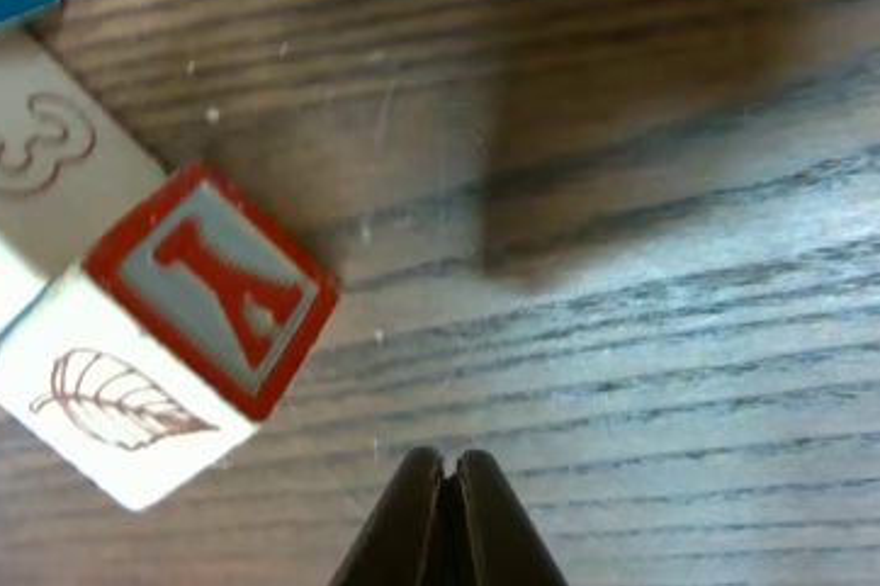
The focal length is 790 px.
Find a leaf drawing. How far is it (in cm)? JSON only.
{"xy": [120, 409], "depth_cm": 9.9}
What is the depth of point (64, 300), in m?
0.09
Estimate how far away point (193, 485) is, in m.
0.15
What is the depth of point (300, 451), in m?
0.14
